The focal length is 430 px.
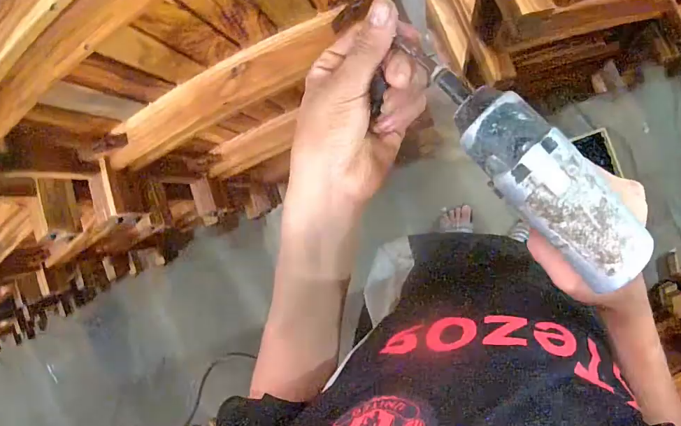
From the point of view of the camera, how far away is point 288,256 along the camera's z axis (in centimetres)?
29.3

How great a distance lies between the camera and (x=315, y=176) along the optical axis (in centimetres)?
26.4

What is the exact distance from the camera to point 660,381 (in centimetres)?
25.6

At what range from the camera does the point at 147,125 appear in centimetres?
55.3

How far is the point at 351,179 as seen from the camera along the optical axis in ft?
0.87

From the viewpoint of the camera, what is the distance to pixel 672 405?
261 mm

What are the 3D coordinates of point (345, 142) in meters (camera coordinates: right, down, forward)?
(0.002, -0.042, 0.255)

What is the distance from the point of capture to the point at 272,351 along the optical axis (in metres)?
0.33

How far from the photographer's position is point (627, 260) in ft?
0.60

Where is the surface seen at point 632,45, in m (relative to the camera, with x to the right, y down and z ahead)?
(0.904, -0.582, 1.084)

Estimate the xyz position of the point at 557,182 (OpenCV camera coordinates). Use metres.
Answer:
(0.104, -0.016, 0.189)

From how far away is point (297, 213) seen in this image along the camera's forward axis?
0.27 m
